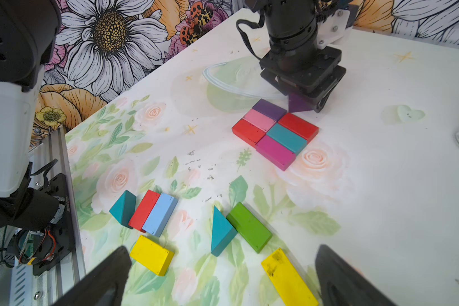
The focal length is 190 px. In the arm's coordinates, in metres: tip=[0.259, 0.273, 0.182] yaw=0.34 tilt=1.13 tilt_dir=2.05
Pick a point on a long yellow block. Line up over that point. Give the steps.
Long yellow block: pixel (287, 278)
Where the gripper would land: (263, 279)
Offset right in the image: about 0.028 m
Offset up in the image: about -0.001 m
Image right, in the arm's axes = (cos(yaw), sin(yaw)) = (cos(0.34), sin(0.34)) = (0.943, 0.333)
Image up, in the arm's axes = (-sin(yaw), cos(yaw)) = (-0.333, 0.943)
Move = offset right * image right + offset up * image up = 0.028 * (0.943, 0.333) + (-0.001) * (-0.333, 0.943) = (0.027, 0.008) m
Target = tip + move = (0.259, 0.273) + (0.027, 0.008) = (0.286, 0.281) m
Distance to move = sqrt(0.027^2 + 0.008^2) = 0.028 m
Lined up before moving (within 0.02 m)? 0.028 >= 0.02, so no
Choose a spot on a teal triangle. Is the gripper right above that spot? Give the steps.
Teal triangle: pixel (220, 232)
Where the gripper would land: (263, 279)
Offset right in the image: about -0.046 m
Offset up in the image: about 0.046 m
Image right, in the arm's axes = (cos(yaw), sin(yaw)) = (cos(0.34), sin(0.34)) = (0.943, 0.333)
Image up, in the arm's axes = (-sin(yaw), cos(yaw)) = (-0.333, 0.943)
Move = offset right * image right + offset up * image up = -0.046 * (0.943, 0.333) + 0.046 * (-0.333, 0.943) = (-0.059, 0.028) m
Target = tip + move = (0.259, 0.273) + (-0.059, 0.028) = (0.200, 0.301) m
Distance to move = sqrt((-0.059)^2 + 0.028^2) = 0.065 m
Lined up (within 0.02 m)? 0.065 >= 0.02, so no
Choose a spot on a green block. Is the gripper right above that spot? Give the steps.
Green block: pixel (248, 226)
Where the gripper would land: (263, 279)
Offset right in the image: about -0.011 m
Offset up in the image: about 0.055 m
Image right, in the arm's axes = (cos(yaw), sin(yaw)) = (cos(0.34), sin(0.34)) = (0.943, 0.333)
Image up, in the arm's axes = (-sin(yaw), cos(yaw)) = (-0.333, 0.943)
Move = offset right * image right + offset up * image up = -0.011 * (0.943, 0.333) + 0.055 * (-0.333, 0.943) = (-0.029, 0.048) m
Target = tip + move = (0.259, 0.273) + (-0.029, 0.048) = (0.230, 0.321) m
Distance to move = sqrt((-0.029)^2 + 0.048^2) = 0.056 m
Lined up (within 0.02 m)? 0.056 >= 0.02, so no
